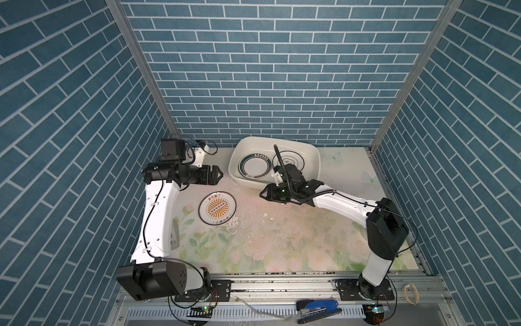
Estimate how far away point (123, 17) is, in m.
0.732
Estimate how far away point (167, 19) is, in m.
0.755
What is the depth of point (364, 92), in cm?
98.9
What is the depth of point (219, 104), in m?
1.034
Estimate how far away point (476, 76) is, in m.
0.648
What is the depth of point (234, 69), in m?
0.900
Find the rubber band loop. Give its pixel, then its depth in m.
(407, 285), 0.745 m
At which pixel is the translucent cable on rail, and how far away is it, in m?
(251, 309), 0.715 m
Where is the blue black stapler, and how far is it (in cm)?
(311, 310), 69.2 cm
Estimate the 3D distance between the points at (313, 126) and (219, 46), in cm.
61.8
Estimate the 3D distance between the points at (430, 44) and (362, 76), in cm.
26.2
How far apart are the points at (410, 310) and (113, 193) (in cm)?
114.9
